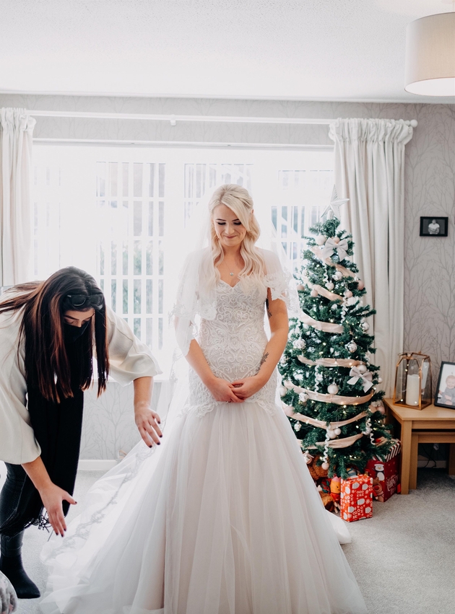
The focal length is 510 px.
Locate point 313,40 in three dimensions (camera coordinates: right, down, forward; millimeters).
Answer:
(456, -1408, 2705)

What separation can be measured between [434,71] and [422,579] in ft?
7.60

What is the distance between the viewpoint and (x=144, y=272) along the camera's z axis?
400 cm

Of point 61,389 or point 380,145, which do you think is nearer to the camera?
point 61,389

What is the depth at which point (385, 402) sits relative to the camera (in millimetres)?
3732

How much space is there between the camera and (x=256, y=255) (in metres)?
2.30

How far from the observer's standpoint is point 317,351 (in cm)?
325

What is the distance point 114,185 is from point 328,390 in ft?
7.38

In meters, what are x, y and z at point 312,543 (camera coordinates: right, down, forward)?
(0.34, 0.95, 2.04)

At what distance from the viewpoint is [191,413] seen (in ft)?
7.07

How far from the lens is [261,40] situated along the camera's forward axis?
8.84 feet

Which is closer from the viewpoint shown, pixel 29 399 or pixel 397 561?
pixel 29 399

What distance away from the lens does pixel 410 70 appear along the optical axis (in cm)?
222

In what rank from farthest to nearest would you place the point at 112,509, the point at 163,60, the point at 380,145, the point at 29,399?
1. the point at 380,145
2. the point at 163,60
3. the point at 112,509
4. the point at 29,399

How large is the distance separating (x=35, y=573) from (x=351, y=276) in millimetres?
2410

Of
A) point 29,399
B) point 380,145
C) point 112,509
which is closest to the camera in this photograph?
point 29,399

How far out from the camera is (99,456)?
152 inches

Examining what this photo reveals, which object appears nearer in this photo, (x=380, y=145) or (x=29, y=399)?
(x=29, y=399)

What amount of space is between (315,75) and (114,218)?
1.79 m

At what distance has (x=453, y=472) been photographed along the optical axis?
375 cm

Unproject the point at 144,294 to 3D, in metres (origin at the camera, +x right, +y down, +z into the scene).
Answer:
(-0.65, -0.10, 4.03)

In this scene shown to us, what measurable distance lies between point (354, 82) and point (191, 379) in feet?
7.72

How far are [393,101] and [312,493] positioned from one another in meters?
2.91
